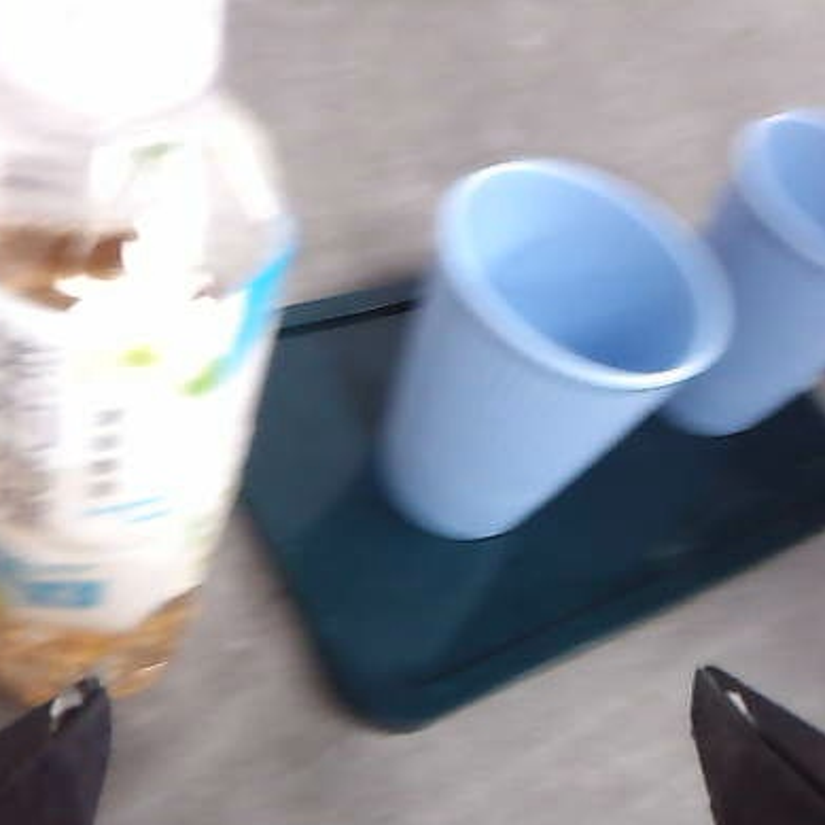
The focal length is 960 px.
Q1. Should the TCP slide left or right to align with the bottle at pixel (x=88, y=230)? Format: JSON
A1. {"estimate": "left"}

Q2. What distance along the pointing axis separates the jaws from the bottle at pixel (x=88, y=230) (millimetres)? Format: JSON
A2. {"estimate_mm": 38}

